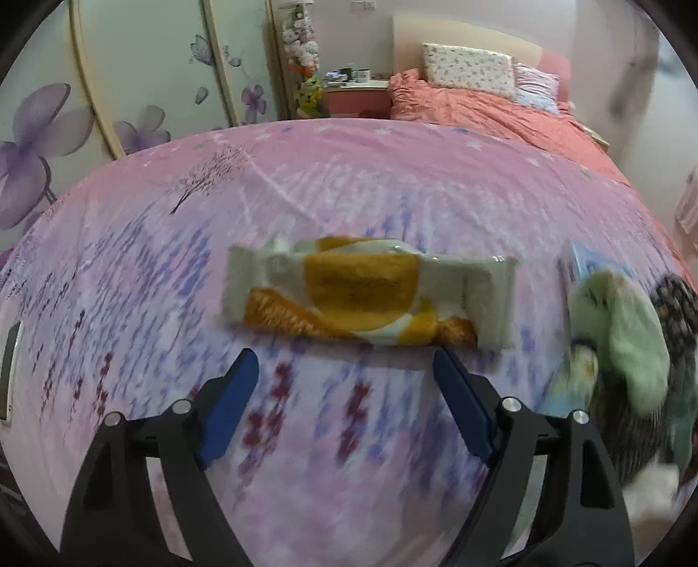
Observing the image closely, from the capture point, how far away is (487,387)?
0.255ft

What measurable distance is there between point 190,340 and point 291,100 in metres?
2.191

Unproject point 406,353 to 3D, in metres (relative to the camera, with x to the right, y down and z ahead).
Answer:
(0.028, 0.033, 0.124)

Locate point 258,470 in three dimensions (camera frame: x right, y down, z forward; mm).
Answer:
(-39, 82, 93)

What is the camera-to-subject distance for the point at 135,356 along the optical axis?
12.4 centimetres

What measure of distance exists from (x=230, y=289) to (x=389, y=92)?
1.690 m

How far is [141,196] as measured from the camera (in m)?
0.242

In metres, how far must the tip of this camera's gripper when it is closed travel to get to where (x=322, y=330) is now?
0.019

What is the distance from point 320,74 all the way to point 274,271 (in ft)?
6.931

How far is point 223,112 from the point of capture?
108.6 centimetres

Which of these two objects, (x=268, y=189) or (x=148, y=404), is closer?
(x=148, y=404)

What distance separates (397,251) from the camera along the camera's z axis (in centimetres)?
12.7

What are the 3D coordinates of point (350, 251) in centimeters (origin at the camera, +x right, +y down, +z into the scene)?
(0.2, -1.6, 13.0)

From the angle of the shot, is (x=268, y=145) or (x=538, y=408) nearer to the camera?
(x=538, y=408)

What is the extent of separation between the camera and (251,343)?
131 millimetres

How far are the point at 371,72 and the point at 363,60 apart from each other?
0.370 feet

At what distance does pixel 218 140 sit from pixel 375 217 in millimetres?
288

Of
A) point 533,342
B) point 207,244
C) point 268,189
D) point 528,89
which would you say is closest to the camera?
point 533,342

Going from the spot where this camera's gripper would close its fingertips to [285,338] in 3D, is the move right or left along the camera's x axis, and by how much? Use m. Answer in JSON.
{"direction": "left", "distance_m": 0.031}

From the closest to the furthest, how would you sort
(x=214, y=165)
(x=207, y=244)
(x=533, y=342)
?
(x=533, y=342)
(x=207, y=244)
(x=214, y=165)

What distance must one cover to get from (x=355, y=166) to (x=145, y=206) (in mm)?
232

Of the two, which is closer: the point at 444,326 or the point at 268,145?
the point at 444,326

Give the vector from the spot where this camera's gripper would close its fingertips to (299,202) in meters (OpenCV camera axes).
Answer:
(-0.037, -0.099, 0.067)

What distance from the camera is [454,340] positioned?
0.114 meters

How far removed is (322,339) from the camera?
0.131 m

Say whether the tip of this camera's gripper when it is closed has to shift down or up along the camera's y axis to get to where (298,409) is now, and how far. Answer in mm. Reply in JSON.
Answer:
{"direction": "down", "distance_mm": 21}

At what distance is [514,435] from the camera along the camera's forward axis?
2.12 inches
